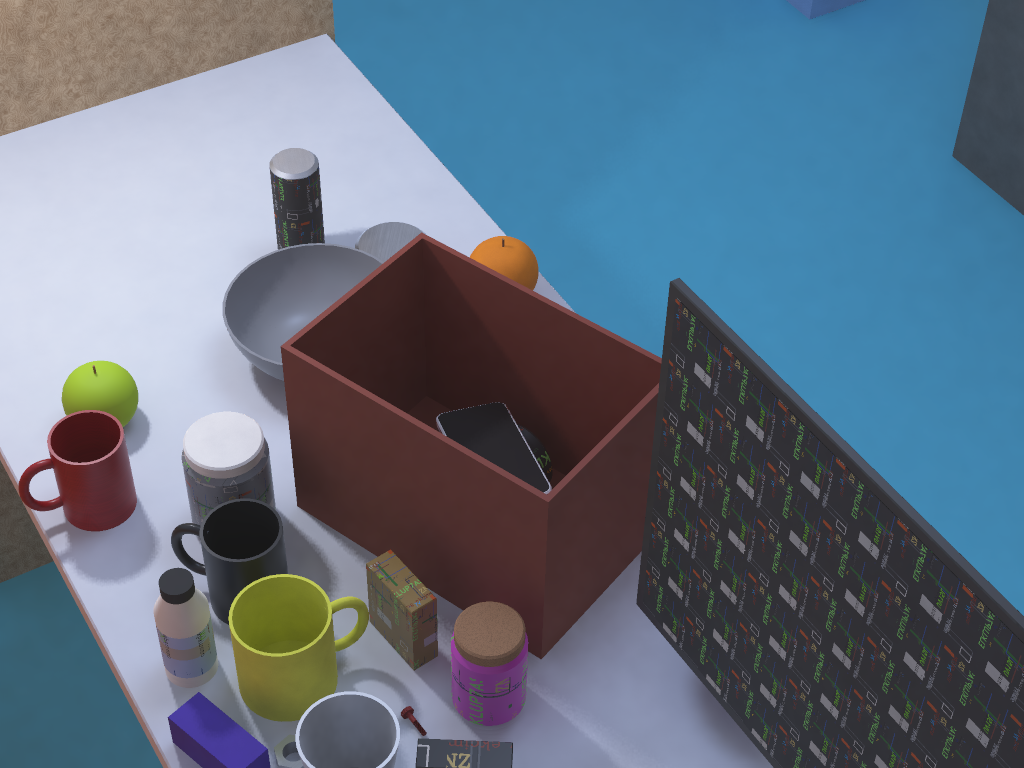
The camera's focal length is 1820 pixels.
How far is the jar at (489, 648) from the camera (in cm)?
167.3
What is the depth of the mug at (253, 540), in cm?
164.4
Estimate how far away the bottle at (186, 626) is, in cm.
155.5
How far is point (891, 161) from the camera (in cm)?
342.8
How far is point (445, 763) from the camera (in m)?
1.500
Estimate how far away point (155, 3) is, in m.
2.192
